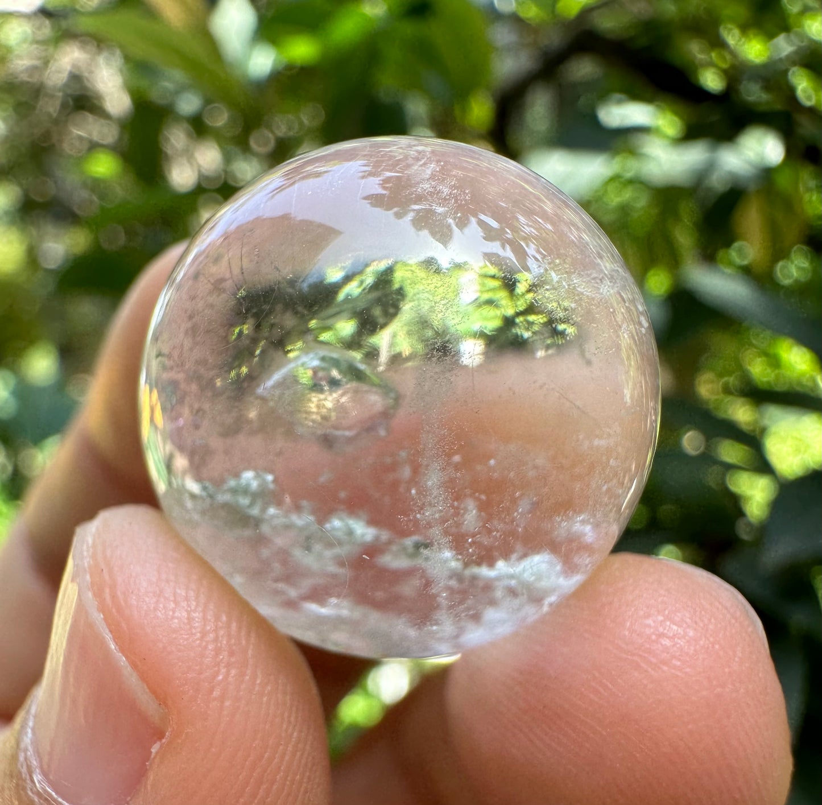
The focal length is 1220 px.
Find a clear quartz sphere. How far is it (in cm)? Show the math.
Pixel: (399, 396)
Edges: (383, 137), (420, 655)
Size in pixels = √((420 − 383)² + (655 − 137)²) = 519 px
Physical size ≈ 3.1 cm
Depth = focal length × physical size ÷ size in pixels = 1220 × 3.1 ÷ 519 = 7.3 cm
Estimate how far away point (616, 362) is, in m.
0.075
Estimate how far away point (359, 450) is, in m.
0.073
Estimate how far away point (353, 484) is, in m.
0.072
